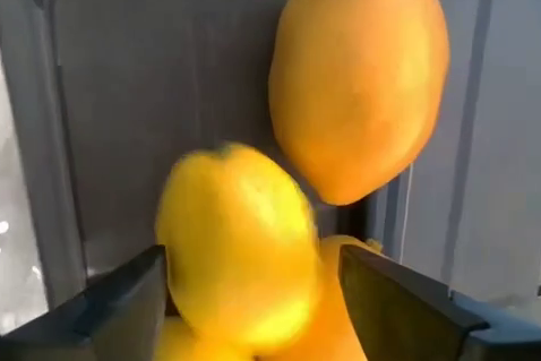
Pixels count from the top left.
Find an orange fruit. Give the pixel, then the depth in cm.
(360,96), 10.4 cm
Work out how much the end effector should move sideways and vertically to point at the blurred yellow fruit near (235,248). Use cm.
left 0.7 cm / up 0.8 cm
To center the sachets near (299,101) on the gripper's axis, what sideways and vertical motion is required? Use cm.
not in view
